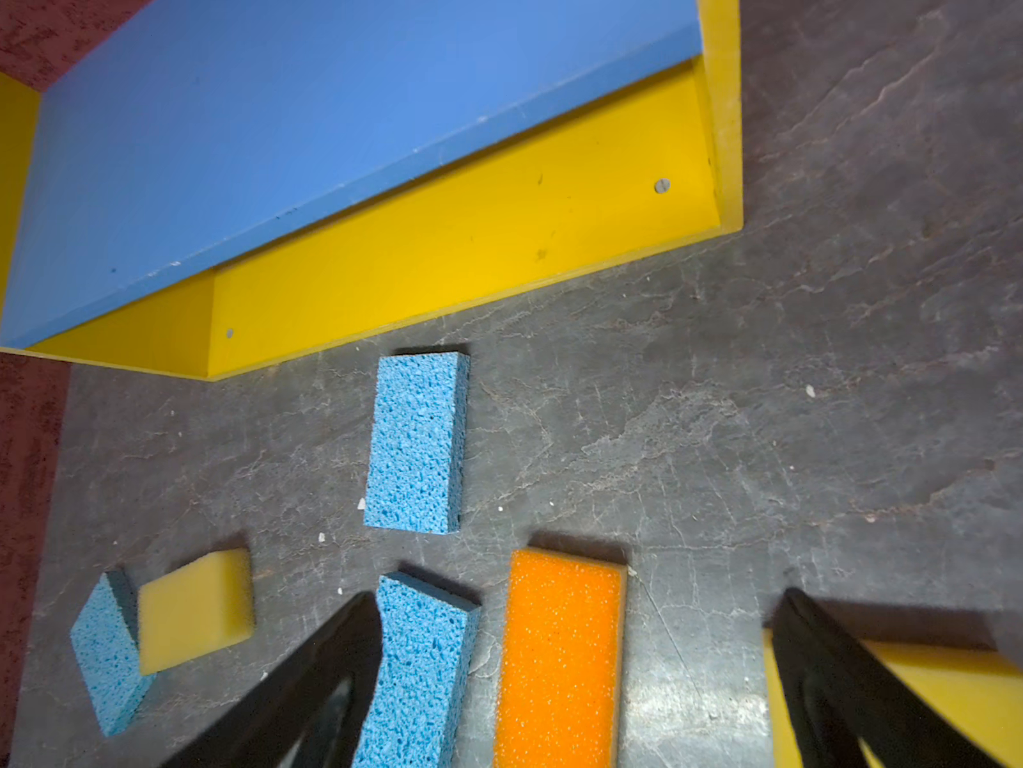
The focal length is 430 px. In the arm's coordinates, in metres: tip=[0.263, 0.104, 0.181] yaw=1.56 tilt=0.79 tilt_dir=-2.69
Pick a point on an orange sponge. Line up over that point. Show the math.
Orange sponge: pixel (559, 697)
Where the gripper would land: (686, 531)
Offset right in the picture ≈ -0.071 m
Offset up in the picture ≈ -0.083 m
Picture right, in the arm's axes = (cos(yaw), sin(yaw)) = (cos(1.56), sin(1.56)) = (0.011, 1.000)
Picture up, in the arm's axes = (-sin(yaw), cos(yaw)) = (-1.000, 0.011)
Move = offset right × picture right + offset up × picture up = -0.071 × (0.011, 1.000) + (-0.083) × (-1.000, 0.011) = (0.082, -0.072) m
Goal = tip + move = (0.263, 0.104) + (0.082, -0.072) = (0.345, 0.032) m
Length of the move = √(0.082² + (-0.072)²) = 0.109 m
Lined up already (within 0.02 m)? 0.109 ≥ 0.02, so no
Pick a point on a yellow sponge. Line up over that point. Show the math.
Yellow sponge: pixel (197, 606)
Where the gripper would land: (686, 531)
Offset right in the picture ≈ -0.393 m
Offset up in the picture ≈ -0.068 m
Picture right, in the arm's axes = (cos(yaw), sin(yaw)) = (cos(1.56), sin(1.56)) = (0.011, 1.000)
Picture up, in the arm's axes = (-sin(yaw), cos(yaw)) = (-1.000, 0.011)
Move = offset right × picture right + offset up × picture up = -0.393 × (0.011, 1.000) + (-0.068) × (-1.000, 0.011) = (0.064, -0.394) m
Goal = tip + move = (0.263, 0.104) + (0.064, -0.394) = (0.327, -0.290) m
Length of the move = √(0.064² + (-0.394)²) = 0.399 m
Lined up already (within 0.02 m)? 0.399 ≥ 0.02, so no
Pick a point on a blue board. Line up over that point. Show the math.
Blue board: pixel (243, 116)
Where the gripper would land: (686, 531)
Offset right in the picture ≈ -0.193 m
Offset up in the picture ≈ 0.203 m
Picture right, in the arm's axes = (cos(yaw), sin(yaw)) = (cos(1.56), sin(1.56)) = (0.011, 1.000)
Picture up, in the arm's axes = (-sin(yaw), cos(yaw)) = (-1.000, 0.011)
Move = offset right × picture right + offset up × picture up = -0.193 × (0.011, 1.000) + 0.203 × (-1.000, 0.011) = (-0.205, -0.191) m
Goal = tip + move = (0.263, 0.104) + (-0.205, -0.191) = (0.058, -0.087) m
Length of the move = √((-0.205)² + (-0.191)²) = 0.280 m
Lined up already (within 0.02 m)? 0.280 ≥ 0.02, so no
